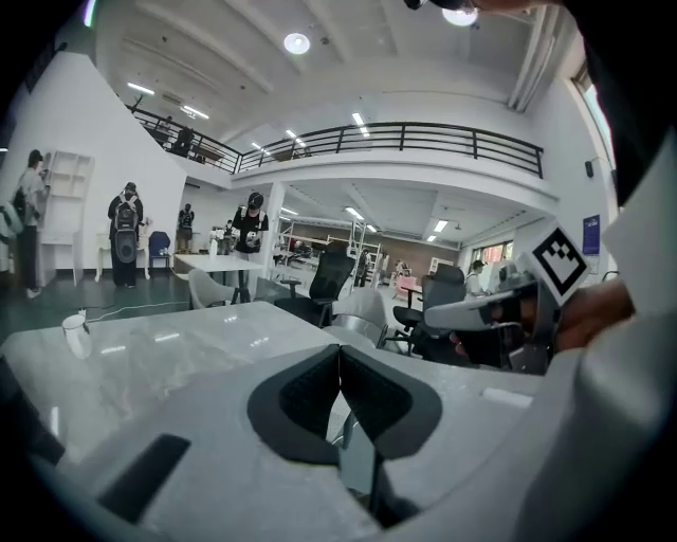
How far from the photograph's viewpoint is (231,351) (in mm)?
396

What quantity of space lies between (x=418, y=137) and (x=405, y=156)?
77.5cm

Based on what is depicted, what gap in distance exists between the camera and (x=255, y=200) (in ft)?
5.576

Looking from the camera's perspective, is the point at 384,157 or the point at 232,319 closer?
the point at 232,319

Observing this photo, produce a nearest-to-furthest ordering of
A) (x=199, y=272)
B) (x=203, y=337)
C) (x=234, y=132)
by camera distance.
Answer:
(x=203, y=337), (x=199, y=272), (x=234, y=132)

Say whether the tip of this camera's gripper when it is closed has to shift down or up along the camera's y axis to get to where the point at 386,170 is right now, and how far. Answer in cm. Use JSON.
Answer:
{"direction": "up", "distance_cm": 169.2}

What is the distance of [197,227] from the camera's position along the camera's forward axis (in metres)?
4.500

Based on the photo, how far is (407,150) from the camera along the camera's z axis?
2.304 metres

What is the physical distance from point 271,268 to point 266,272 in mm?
167

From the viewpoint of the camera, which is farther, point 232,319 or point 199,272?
point 199,272

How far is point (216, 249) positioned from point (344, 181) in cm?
256.8

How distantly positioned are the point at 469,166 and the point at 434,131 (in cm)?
110.1

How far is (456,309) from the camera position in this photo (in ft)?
0.468

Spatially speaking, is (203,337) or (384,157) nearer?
(203,337)

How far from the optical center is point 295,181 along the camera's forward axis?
3332mm

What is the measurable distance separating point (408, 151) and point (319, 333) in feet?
9.667

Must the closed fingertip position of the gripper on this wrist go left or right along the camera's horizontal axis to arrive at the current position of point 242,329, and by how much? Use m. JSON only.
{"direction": "left", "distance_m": 0.371}

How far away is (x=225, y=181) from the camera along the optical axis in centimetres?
424.1

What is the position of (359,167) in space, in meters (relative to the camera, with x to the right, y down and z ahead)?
(0.353, -1.809, 2.622)

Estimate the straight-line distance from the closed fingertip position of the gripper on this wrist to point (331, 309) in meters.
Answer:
1.241

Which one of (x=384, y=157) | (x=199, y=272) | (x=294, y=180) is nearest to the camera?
(x=199, y=272)

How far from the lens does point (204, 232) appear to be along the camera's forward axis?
484.5 centimetres

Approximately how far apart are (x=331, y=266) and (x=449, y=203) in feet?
11.138

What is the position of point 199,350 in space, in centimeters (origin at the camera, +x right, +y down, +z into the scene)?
(-41.2, 24.7, 34.7)

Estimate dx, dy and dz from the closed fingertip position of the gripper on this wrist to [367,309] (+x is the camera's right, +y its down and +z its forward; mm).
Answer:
(236, 318, 1247)

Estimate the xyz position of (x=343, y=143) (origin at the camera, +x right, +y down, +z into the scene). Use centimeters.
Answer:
(7.9, -275.8, 303.8)

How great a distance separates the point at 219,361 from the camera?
13.53 inches
